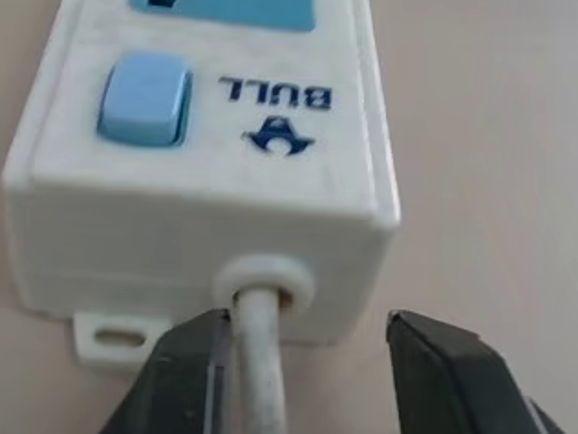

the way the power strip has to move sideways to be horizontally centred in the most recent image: right.
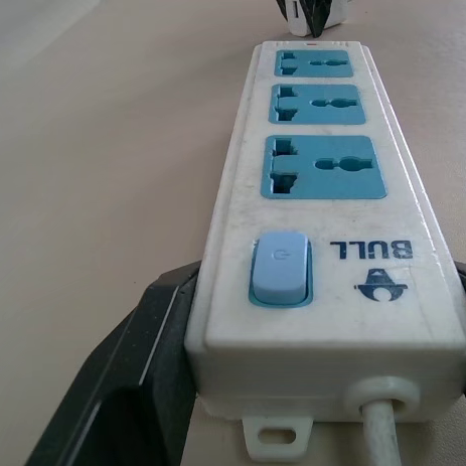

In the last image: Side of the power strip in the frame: right.
